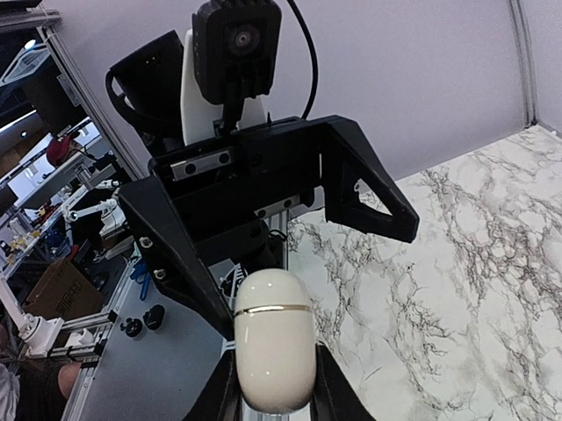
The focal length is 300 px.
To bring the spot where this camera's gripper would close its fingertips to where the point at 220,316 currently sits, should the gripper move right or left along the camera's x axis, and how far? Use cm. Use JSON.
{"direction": "left", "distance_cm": 1.9}

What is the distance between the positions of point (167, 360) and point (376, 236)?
0.472 meters

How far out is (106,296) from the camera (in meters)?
2.499

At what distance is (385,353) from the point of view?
35.9 cm

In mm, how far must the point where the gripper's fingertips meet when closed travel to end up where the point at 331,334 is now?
369

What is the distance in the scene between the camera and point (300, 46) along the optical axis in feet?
1.828

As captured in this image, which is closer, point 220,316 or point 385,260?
point 220,316

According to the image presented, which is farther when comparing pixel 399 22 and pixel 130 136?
pixel 130 136

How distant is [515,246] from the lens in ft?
1.215

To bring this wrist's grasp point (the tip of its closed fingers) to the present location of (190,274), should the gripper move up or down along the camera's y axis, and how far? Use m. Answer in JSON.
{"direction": "up", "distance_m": 0.028}

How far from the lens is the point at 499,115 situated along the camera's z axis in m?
0.602

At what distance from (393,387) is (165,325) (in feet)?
1.596

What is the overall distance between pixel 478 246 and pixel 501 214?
0.288 feet

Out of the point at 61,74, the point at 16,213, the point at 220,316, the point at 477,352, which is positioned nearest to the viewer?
the point at 220,316

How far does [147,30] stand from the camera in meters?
0.535

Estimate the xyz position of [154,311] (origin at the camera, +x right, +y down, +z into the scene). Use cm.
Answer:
(-27.2, 23.4, 62.6)

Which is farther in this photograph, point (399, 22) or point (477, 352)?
point (399, 22)

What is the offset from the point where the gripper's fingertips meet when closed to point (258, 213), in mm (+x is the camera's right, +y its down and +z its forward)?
(-11, -49, 97)

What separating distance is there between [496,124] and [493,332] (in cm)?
57.5

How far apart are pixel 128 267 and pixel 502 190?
1057 mm

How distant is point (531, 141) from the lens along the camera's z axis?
0.512 metres

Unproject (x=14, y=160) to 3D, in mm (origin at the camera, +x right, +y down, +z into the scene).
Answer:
(-3779, -711, 3248)

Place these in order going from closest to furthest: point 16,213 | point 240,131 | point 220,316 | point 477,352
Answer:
point 220,316 → point 240,131 → point 477,352 → point 16,213

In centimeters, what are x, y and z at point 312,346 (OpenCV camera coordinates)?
(1.0, 3.7, 7.5)

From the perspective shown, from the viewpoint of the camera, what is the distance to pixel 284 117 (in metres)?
0.643

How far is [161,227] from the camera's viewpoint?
11.5 cm

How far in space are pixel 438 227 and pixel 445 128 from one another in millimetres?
300
